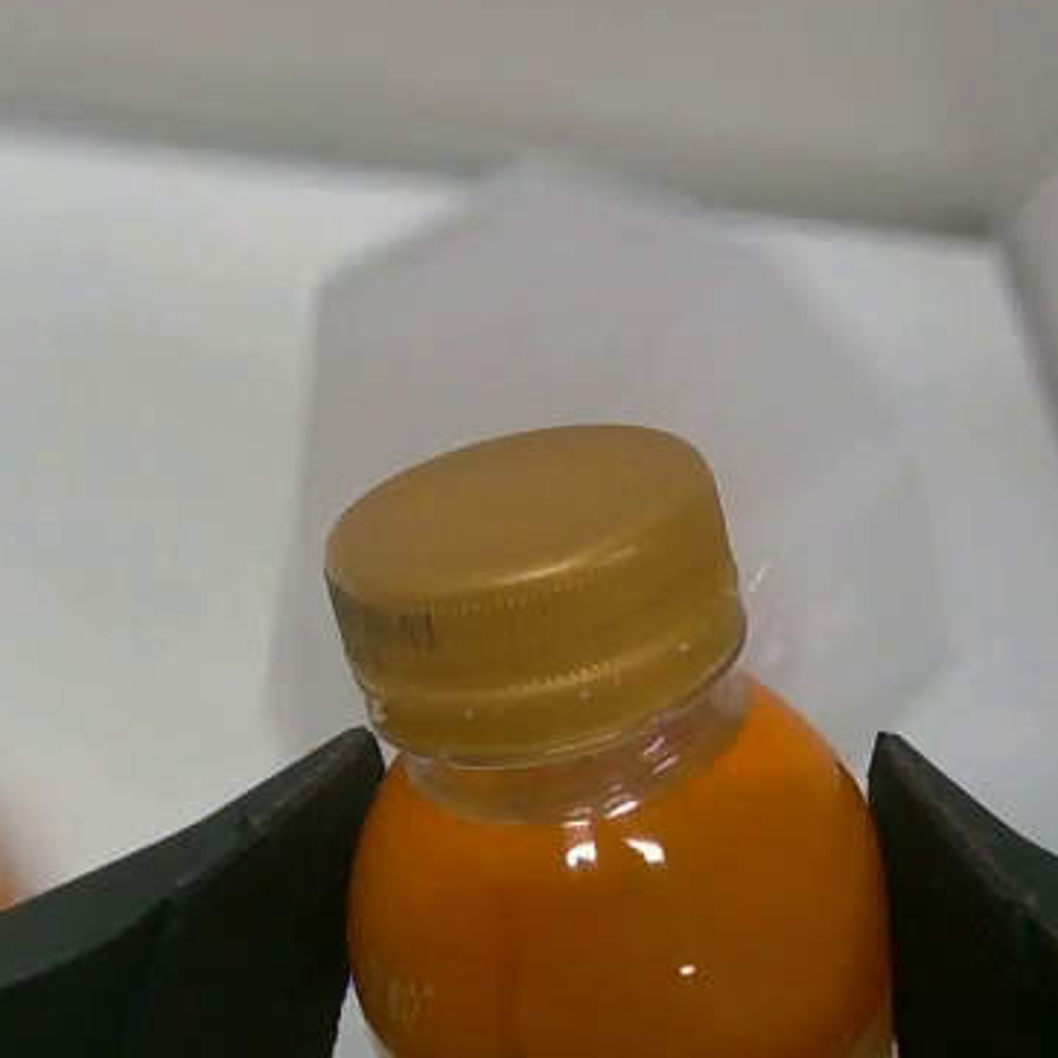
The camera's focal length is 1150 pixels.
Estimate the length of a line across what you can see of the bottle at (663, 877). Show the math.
Real span ≈ 5.6 cm
Edge pixels: (352, 914), (876, 853)
Span in the image = sqrt((876 - 352)^2 + (914 - 853)^2) = 528 px
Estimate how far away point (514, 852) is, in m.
0.111
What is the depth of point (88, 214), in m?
0.591
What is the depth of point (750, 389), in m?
0.744
